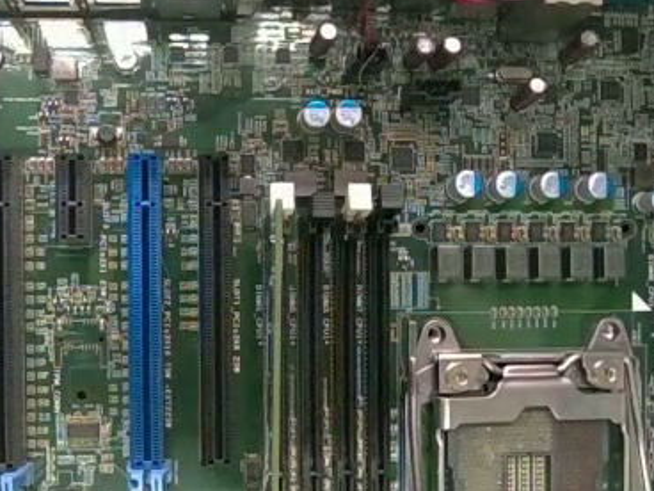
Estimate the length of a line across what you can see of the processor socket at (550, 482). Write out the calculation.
Actual span ≈ 7.9 cm
Edges: (404, 482), (649, 482)
Span in the image = 649 − 404 = 245 px
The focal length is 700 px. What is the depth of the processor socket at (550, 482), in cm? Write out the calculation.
Depth = focal length × actual span / span in the image = 700 × 7.9 / 245 = 22.6 cm
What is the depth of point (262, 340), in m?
0.213
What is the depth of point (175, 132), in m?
0.211
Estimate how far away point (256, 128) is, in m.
0.213
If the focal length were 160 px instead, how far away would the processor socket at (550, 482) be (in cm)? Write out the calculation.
Depth = focal length × actual span / span in the image = 160 × 7.9 / 245 = 5.2 cm
